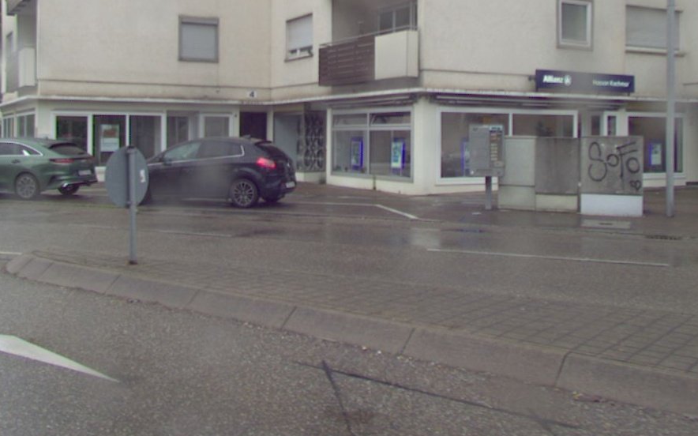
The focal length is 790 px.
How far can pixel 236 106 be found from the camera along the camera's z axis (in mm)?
26649

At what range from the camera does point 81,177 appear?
60.3ft

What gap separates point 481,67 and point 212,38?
10.1m

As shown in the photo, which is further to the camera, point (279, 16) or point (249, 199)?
point (279, 16)

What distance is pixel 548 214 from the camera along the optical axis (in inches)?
628

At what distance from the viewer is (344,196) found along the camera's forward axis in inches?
845

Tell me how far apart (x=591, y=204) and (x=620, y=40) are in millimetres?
9564

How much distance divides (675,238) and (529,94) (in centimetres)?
896

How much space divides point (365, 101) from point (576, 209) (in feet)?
26.5

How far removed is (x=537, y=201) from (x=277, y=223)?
5307 millimetres

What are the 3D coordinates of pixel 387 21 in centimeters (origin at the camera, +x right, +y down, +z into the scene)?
(122, -605, 2472)

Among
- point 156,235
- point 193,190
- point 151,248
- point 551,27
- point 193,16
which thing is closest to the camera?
point 151,248

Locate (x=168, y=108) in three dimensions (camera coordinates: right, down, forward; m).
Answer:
(-6.01, -3.52, 25.70)

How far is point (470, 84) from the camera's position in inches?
815

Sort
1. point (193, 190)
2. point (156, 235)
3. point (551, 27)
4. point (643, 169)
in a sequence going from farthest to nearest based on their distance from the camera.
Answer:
point (551, 27) → point (193, 190) → point (643, 169) → point (156, 235)

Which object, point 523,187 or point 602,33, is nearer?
point 523,187

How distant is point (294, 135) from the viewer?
1102 inches

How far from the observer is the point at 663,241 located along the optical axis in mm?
13320

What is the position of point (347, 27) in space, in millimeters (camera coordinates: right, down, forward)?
(-53, -5730, 24015)

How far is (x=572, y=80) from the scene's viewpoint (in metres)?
22.0

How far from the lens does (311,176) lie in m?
25.8

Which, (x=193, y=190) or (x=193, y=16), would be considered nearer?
(x=193, y=190)

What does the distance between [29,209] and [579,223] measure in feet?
37.8
